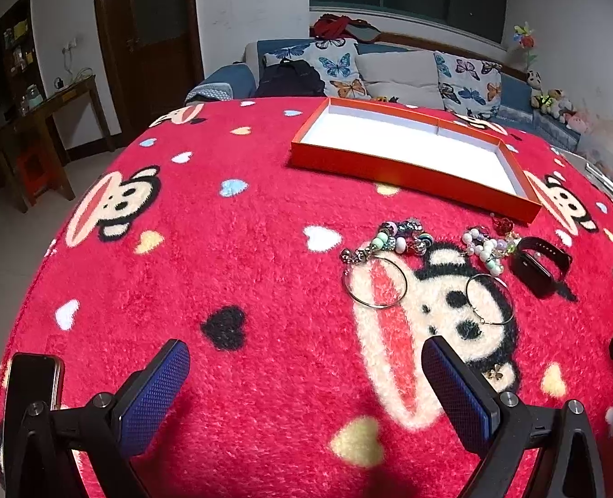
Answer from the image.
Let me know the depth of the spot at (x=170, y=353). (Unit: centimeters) Roughly 9.6 centimeters.
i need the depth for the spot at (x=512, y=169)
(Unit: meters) Looks like 0.319 meters.
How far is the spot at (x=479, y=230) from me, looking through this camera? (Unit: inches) Approximately 9.9 inches.
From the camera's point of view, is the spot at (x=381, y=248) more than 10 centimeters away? Yes
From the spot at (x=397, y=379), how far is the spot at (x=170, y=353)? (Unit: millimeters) Looks like 129 millimeters.
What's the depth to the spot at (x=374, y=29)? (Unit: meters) Maybe 1.536 meters.
